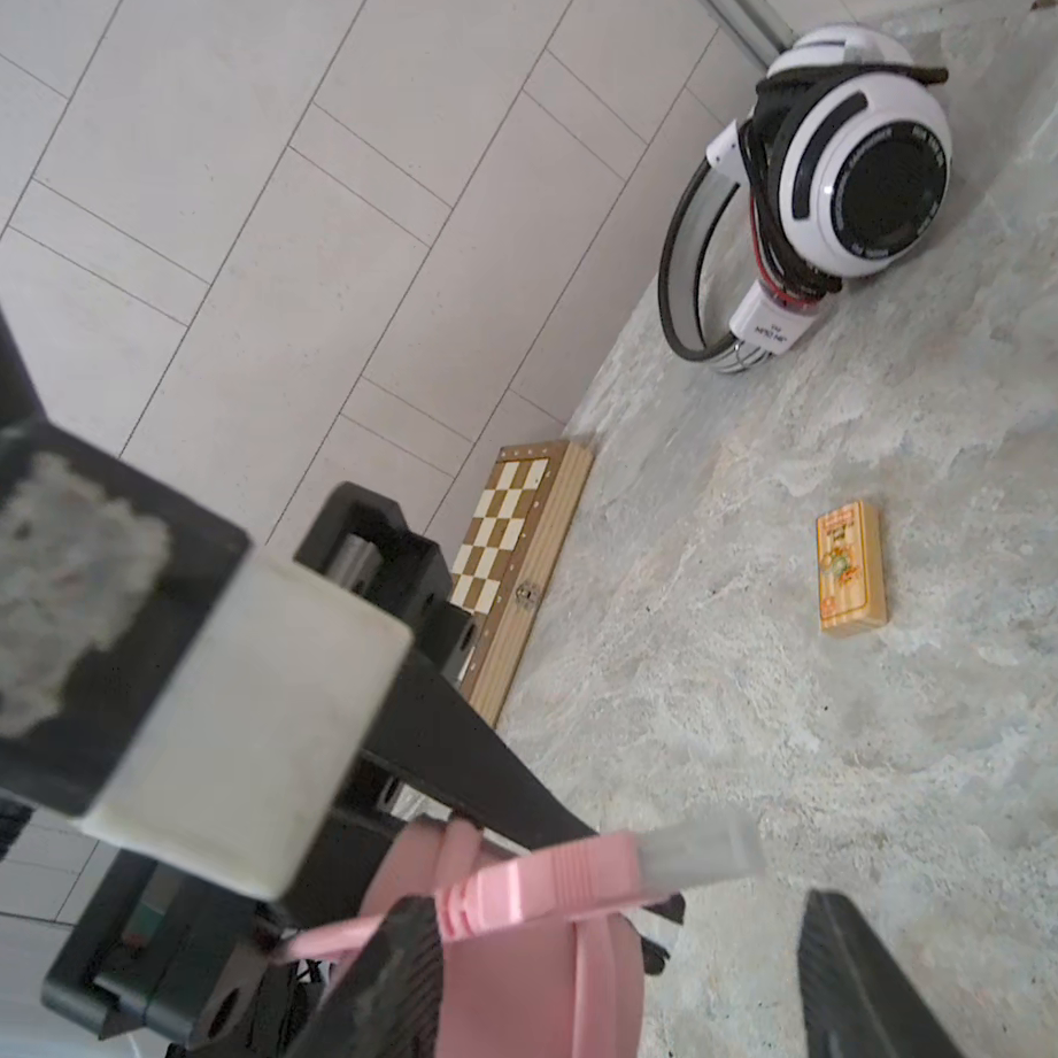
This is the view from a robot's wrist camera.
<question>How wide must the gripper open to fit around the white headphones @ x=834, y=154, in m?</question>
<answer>roughly 0.228 metres</answer>
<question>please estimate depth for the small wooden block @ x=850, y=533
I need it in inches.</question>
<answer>I'd estimate 15.0 inches.</answer>
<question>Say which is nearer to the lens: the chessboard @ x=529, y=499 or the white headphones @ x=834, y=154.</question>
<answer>The white headphones is closer to the camera.</answer>
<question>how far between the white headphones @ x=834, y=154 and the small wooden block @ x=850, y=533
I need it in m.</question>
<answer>It comes to 0.183 metres.</answer>
